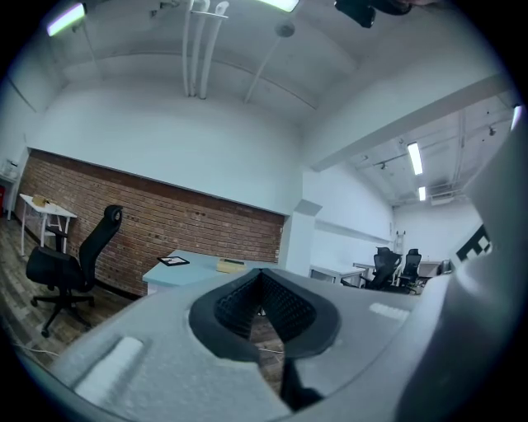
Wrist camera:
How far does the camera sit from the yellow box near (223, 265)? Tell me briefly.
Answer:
The yellow box near (223, 265) sits 870 mm from the camera.
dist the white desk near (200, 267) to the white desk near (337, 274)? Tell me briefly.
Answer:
From the white desk near (200, 267) to the white desk near (337, 274) it is 1579 mm.
